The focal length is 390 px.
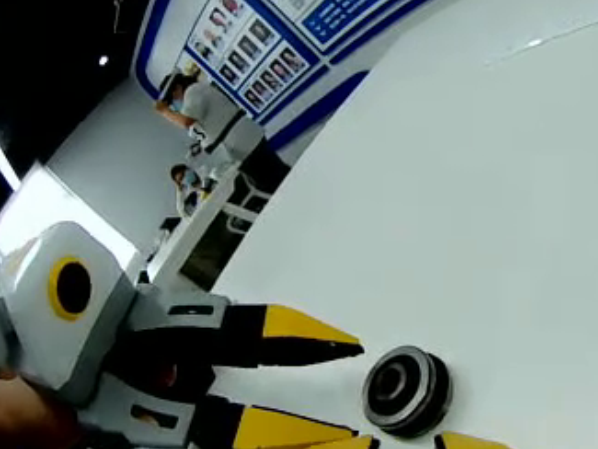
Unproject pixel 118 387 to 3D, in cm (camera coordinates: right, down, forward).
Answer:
(-9.1, 7.3, 16.1)

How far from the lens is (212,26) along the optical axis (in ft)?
9.619

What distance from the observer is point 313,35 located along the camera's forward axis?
8.363ft

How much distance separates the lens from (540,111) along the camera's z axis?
0.243 meters

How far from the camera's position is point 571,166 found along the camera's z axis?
0.182m

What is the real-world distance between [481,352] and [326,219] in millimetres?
286

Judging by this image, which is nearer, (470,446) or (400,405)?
(470,446)

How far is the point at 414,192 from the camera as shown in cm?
31.1

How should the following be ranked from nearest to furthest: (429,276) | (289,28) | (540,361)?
1. (540,361)
2. (429,276)
3. (289,28)

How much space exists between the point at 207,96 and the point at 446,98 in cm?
192.0

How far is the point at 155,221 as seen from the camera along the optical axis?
4082mm

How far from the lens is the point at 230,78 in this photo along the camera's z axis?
331.7 cm

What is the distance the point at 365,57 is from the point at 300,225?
92.02 inches

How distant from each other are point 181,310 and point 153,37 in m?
3.986

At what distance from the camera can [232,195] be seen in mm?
2144

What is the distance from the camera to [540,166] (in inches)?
8.06

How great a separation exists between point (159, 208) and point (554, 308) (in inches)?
169.56

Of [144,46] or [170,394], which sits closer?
[170,394]

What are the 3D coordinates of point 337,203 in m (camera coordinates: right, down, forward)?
(0.043, -0.024, 0.437)

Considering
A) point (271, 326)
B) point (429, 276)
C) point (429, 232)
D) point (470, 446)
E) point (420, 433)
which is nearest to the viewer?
point (470, 446)

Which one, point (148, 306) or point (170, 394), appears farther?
point (148, 306)

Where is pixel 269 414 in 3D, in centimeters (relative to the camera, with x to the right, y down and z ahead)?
(-1.6, 7.6, 14.6)

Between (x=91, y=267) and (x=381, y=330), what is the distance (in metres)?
0.168
